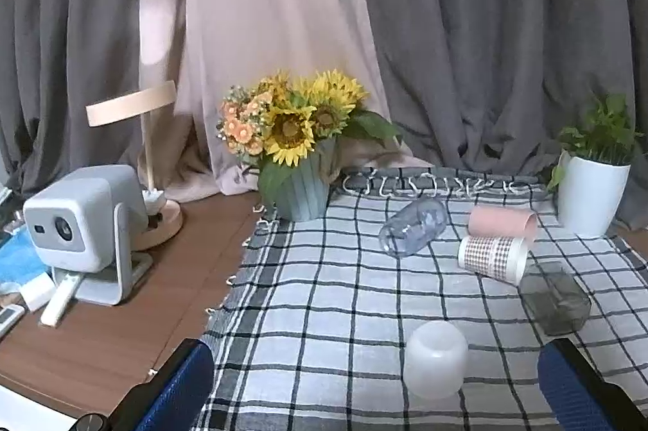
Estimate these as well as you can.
Prompt: To swap the white potted plant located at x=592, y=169 and the white cup located at x=435, y=351, which way should someone at the camera slide the white potted plant, left or right?
Response: left

Prompt: Suppose a camera move to centre the white potted plant is too small. Which side of centre will the white potted plant still be on, left or right?
Response: right

Prompt: Which would use up less space in a suitcase: the white potted plant or the houndstooth paper cup located at x=499, y=258?
Response: the houndstooth paper cup

Prompt: If one arm comes in from the left edge of the photo and another from the right, which arm is farther from the pink cup located at x=489, y=220, right or left?
Response: left

Prompt: Suppose the robot's fingers can barely span the white potted plant. Would they span the houndstooth paper cup located at x=499, y=258?
Response: yes

